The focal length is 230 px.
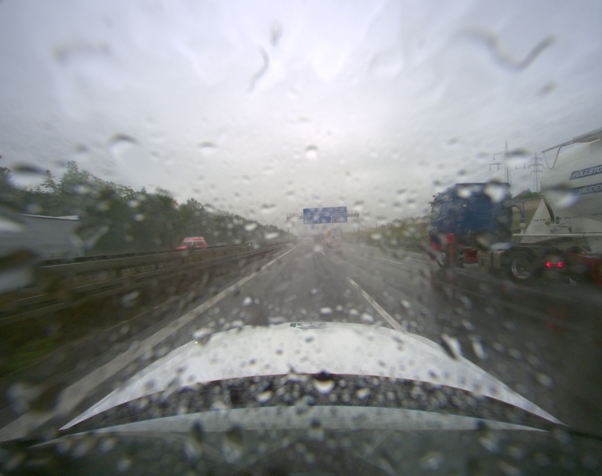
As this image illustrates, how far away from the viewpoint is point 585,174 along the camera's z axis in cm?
507

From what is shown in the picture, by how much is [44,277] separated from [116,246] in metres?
39.0

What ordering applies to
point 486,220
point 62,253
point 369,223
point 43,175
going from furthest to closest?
point 369,223, point 43,175, point 62,253, point 486,220

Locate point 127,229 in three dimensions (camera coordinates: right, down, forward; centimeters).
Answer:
(-2773, -103, 3521)

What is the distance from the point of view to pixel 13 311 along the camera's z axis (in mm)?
3087

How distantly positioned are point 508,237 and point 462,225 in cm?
160

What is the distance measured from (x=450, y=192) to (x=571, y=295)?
5.56 meters

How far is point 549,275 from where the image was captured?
230 inches

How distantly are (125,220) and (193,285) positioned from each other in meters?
37.9

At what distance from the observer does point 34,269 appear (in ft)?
11.6

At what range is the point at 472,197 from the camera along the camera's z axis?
878 cm

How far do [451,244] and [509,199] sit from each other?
2.58 metres

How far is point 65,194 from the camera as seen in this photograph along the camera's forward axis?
29.2 metres

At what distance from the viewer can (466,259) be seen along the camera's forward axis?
8.93 m

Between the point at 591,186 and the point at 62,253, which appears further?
the point at 62,253

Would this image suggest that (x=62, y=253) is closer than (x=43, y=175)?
Yes

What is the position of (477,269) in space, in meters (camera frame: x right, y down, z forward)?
(6.44, 1.19, 8.41)

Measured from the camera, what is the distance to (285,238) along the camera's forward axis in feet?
219

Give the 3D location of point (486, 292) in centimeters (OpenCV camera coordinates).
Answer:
(659, 201, 819)

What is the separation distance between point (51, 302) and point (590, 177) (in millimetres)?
10703

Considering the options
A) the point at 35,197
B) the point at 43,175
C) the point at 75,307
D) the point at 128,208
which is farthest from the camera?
the point at 128,208

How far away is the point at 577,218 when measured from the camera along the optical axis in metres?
5.83

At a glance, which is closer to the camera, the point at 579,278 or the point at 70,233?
the point at 579,278
